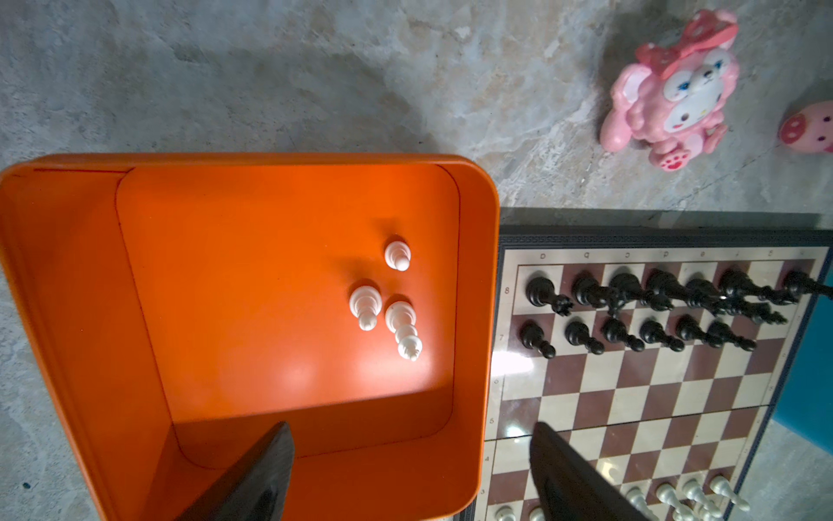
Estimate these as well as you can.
- Relative to the gripper in the camera image, which side does the pink toy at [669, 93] leave unoccupied, right or left? Return JSON.
- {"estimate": "left"}
- With the gripper at the image centre, which of its sides is less likely to bump the orange tray at [186, 266], right or left? Return JSON.
- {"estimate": "right"}
- Where would the orange tray at [186, 266] land, bottom or top, once the image is given a quarter-turn counterclockwise? Return JSON.
- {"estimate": "bottom"}
